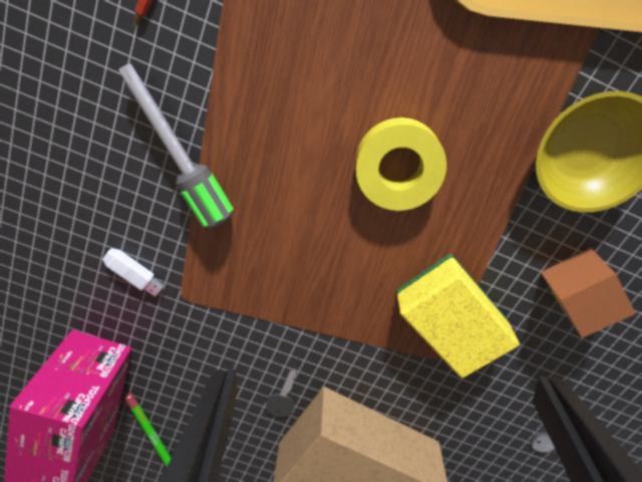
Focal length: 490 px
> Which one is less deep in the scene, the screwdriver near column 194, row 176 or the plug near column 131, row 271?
the screwdriver
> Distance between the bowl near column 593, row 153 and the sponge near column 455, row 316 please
approx. 15.4 cm
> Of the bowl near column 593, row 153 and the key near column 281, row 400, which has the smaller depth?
the bowl
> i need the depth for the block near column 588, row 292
approx. 35.9 cm
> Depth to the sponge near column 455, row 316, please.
approx. 37.9 cm
